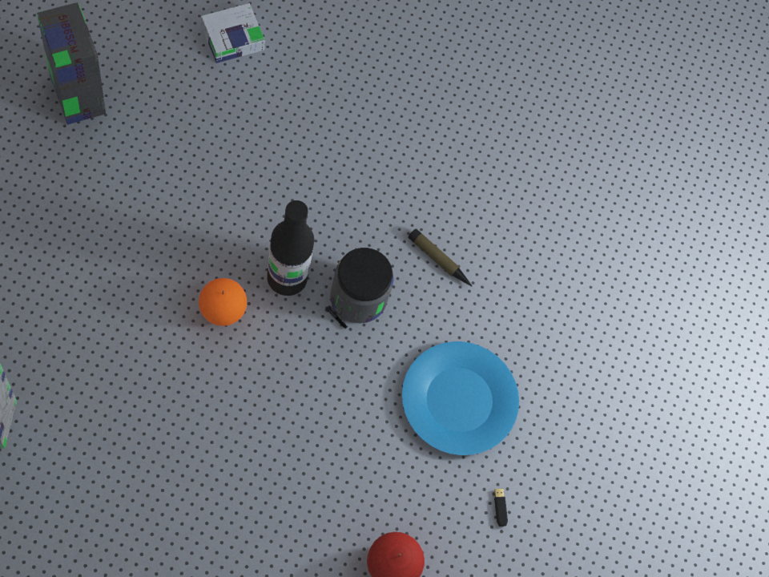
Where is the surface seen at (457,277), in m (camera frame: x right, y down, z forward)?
(0.109, -0.016, 2.015)

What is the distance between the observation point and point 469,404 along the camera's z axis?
6.400ft

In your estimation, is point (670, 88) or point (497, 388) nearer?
point (497, 388)

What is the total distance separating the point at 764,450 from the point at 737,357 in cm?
14.7

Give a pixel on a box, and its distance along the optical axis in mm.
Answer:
(232, 33), 2106 mm

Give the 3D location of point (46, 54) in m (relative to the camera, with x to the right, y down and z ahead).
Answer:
(-0.495, -0.344, 1.982)

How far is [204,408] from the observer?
1.91m

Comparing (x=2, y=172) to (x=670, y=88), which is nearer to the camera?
(x=2, y=172)

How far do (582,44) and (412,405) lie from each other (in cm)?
69.3

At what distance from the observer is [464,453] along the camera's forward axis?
6.271 ft

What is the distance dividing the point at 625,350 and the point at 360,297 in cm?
41.9

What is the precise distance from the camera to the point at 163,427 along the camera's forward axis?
1.89 meters

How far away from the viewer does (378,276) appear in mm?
1906

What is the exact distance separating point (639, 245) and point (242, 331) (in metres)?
0.63

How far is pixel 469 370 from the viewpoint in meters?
1.97

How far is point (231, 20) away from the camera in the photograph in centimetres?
211.4

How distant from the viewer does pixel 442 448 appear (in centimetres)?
191.0

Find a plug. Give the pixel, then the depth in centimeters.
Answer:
(501, 507), 189.3 centimeters

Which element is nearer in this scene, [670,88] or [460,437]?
[460,437]
